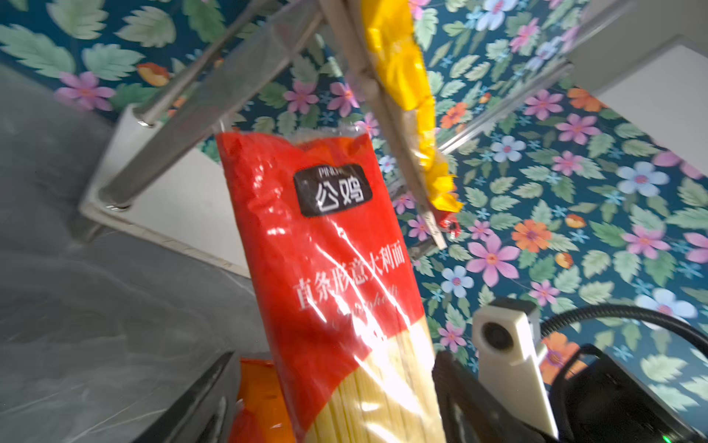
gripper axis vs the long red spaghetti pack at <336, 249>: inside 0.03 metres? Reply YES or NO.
YES

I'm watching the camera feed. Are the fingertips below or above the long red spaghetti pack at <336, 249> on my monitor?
The fingertips appear below the long red spaghetti pack at <336, 249> in the image.

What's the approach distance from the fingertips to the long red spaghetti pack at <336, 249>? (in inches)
Close to 2.3 inches.

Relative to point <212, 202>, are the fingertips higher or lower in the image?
In the image, the fingertips appear lower than point <212, 202>.

